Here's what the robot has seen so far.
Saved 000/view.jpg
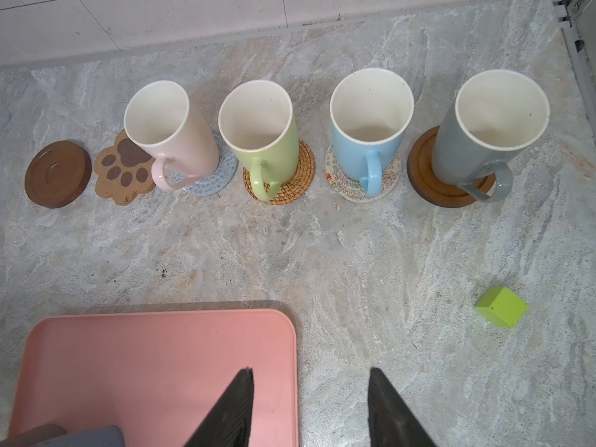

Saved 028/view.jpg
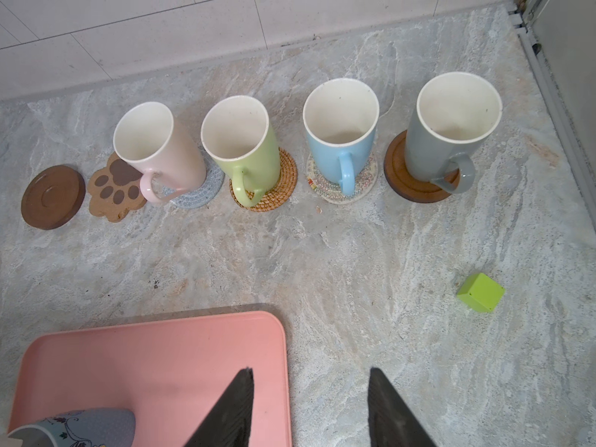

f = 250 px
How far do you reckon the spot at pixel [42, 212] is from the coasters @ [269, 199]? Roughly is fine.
It comes to 41 centimeters.

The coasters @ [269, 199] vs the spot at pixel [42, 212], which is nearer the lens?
The coasters @ [269, 199] is nearer.

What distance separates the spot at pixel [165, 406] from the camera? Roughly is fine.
32 centimeters or so.

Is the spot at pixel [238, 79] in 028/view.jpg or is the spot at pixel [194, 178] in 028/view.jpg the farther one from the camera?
The more distant is the spot at pixel [238, 79] in 028/view.jpg.

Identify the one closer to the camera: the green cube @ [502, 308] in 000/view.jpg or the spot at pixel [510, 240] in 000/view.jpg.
Looks like the green cube @ [502, 308] in 000/view.jpg.

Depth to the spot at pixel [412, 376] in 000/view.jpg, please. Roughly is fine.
I'd say 28 centimeters.

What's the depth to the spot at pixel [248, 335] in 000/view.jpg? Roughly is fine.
Roughly 32 centimeters from the viewpoint.

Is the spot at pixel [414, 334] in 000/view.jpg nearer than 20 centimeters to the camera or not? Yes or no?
no

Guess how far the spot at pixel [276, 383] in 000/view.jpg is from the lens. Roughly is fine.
30 centimeters, roughly.

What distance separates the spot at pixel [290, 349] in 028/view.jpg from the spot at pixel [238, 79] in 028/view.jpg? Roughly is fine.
I'd say 43 centimeters.

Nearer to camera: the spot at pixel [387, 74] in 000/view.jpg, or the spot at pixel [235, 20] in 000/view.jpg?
The spot at pixel [387, 74] in 000/view.jpg is nearer.

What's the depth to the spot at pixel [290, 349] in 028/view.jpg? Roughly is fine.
Around 32 centimeters.

